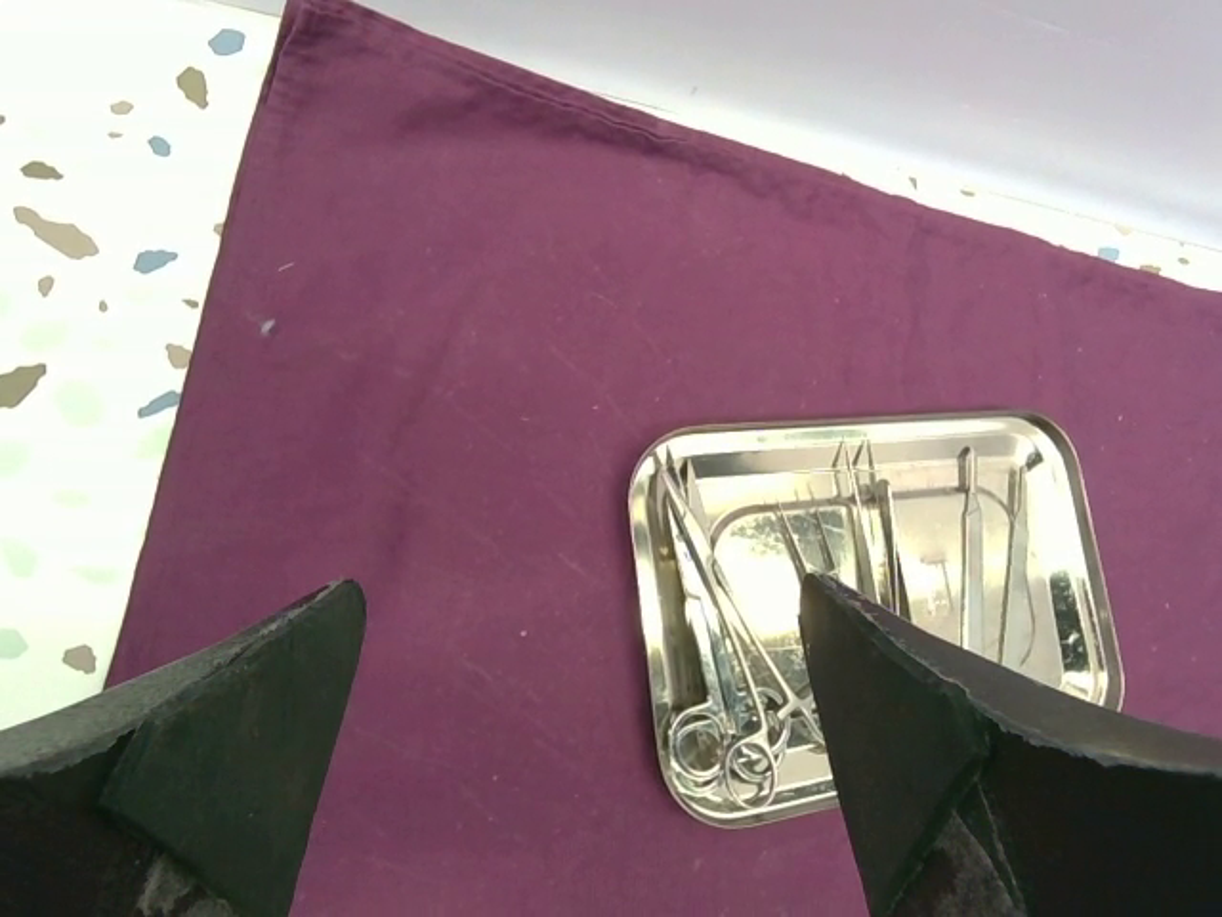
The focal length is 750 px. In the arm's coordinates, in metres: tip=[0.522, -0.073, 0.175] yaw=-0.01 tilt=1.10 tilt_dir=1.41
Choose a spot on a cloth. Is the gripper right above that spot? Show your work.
Cloth: pixel (489, 277)
Where the gripper would land: (491, 615)
Error right in the image ≈ -0.006 m
Error up in the image ≈ 0.143 m
Image right, in the arm's axes = (cos(yaw), sin(yaw)) = (cos(-0.01), sin(-0.01)) = (1.000, -0.010)
Image up, in the arm's axes = (-sin(yaw), cos(yaw)) = (0.010, 1.000)
Move = error right × image right + error up × image up = -0.006 × (1.000, -0.010) + 0.143 × (0.010, 1.000) = (-0.005, 0.143) m
Goal = tip + move = (0.522, -0.073) + (-0.005, 0.143) = (0.517, 0.070) m
Distance to move = √((-0.005)² + 0.143²) = 0.143 m
Lined up (within 0.02 m)? 0.143 ≥ 0.02, so no
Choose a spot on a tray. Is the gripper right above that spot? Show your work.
Tray: pixel (936, 514)
Where the gripper would land: (491, 615)
Error right in the image ≈ 0.214 m
Error up in the image ≈ 0.049 m
Image right, in the arm's axes = (cos(yaw), sin(yaw)) = (cos(-0.01), sin(-0.01)) = (1.000, -0.010)
Image up, in the arm's axes = (-sin(yaw), cos(yaw)) = (0.010, 1.000)
Move = error right × image right + error up × image up = 0.214 × (1.000, -0.010) + 0.049 × (0.010, 1.000) = (0.214, 0.047) m
Goal = tip + move = (0.522, -0.073) + (0.214, 0.047) = (0.736, -0.026) m
Distance to move = √(0.214² + 0.047²) = 0.219 m
Lined up (within 0.02 m)? 0.219 ≥ 0.02, so no
